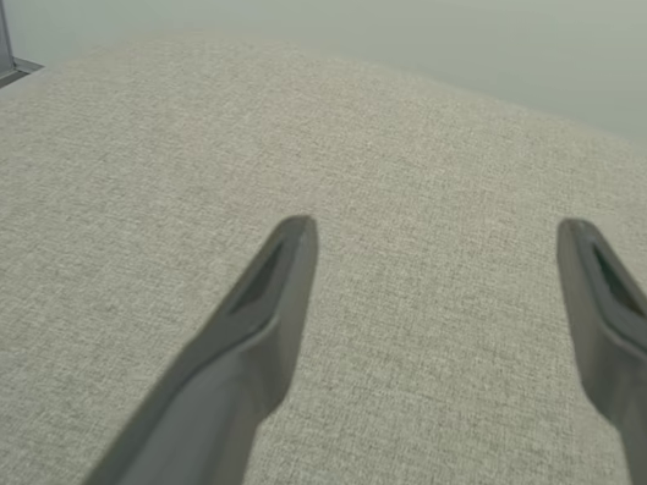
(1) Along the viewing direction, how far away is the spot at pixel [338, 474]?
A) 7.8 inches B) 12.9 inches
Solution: A)
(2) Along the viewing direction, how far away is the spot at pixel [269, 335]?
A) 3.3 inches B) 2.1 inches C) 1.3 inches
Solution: A)
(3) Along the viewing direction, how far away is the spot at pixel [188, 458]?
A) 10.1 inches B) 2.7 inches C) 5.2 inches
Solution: B)
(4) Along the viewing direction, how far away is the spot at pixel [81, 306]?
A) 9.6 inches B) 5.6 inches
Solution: A)
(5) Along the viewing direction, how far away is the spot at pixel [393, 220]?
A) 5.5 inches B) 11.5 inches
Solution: B)
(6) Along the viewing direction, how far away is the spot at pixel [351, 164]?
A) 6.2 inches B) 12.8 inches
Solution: B)
